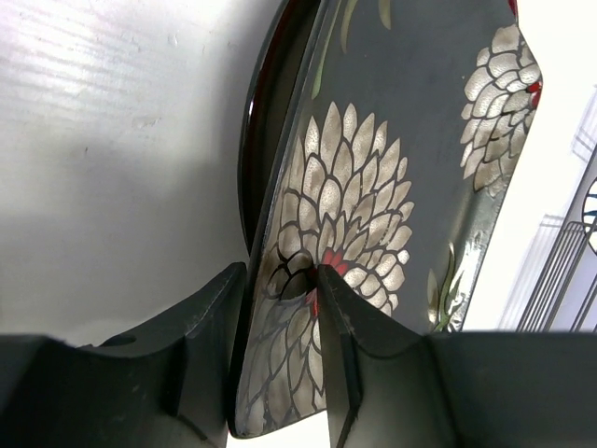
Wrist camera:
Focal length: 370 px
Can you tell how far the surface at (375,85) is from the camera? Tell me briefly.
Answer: 14.0cm, roughly.
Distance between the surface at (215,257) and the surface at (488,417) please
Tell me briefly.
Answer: Looks like 13.0cm.
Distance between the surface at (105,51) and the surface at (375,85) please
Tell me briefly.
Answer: ~9.3cm
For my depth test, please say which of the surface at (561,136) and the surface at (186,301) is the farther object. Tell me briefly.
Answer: The surface at (561,136) lies farther out.
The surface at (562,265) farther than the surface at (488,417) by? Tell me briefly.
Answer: Around 55.5cm deeper.
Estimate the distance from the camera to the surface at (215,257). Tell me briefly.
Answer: About 15.0cm.
